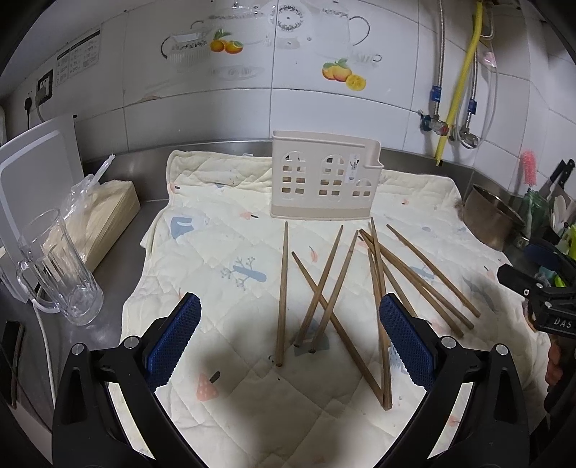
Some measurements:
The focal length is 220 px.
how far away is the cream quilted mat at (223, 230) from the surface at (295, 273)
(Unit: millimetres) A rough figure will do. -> about 139 millimetres
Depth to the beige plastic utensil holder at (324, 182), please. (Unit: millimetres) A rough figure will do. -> about 352 millimetres
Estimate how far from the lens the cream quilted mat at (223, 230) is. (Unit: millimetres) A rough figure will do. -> about 344 millimetres
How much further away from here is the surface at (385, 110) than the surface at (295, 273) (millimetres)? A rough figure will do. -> about 133 millimetres
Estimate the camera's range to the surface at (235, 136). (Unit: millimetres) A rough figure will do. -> about 418 millimetres
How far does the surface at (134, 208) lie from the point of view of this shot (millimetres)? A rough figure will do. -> about 378 millimetres
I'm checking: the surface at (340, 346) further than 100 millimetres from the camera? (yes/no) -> yes
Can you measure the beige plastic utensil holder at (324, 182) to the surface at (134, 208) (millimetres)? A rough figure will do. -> about 381 millimetres
